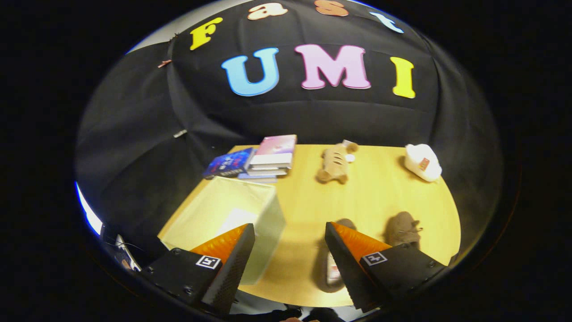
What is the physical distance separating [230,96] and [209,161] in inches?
23.66

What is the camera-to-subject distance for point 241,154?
0.699m

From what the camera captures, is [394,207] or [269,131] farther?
[269,131]

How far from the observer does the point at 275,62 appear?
1.858 feet

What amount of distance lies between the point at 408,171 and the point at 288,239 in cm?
55.8

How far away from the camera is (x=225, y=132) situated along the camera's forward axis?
0.940 meters

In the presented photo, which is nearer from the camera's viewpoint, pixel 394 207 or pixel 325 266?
pixel 325 266

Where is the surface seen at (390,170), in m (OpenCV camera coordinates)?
(0.419, 0.018, 0.506)

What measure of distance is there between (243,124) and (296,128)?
1.117 feet

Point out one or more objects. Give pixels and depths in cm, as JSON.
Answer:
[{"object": "pale green fabric storage box", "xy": [232, 214], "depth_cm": 43.3}, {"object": "tan plush toy", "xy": [336, 163], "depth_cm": 51.6}, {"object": "dark blue book", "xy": [228, 164], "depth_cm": 64.8}, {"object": "wooden table", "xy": [367, 197], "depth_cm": 42.7}]

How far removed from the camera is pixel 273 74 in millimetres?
613

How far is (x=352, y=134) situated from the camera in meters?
0.763

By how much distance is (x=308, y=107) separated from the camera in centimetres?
71.4

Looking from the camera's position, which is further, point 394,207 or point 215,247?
point 394,207

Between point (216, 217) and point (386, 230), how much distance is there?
49.4 centimetres

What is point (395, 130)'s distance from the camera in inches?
26.96

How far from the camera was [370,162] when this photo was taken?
0.579 metres

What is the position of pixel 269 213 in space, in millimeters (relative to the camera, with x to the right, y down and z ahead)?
(-42, 111, 284)
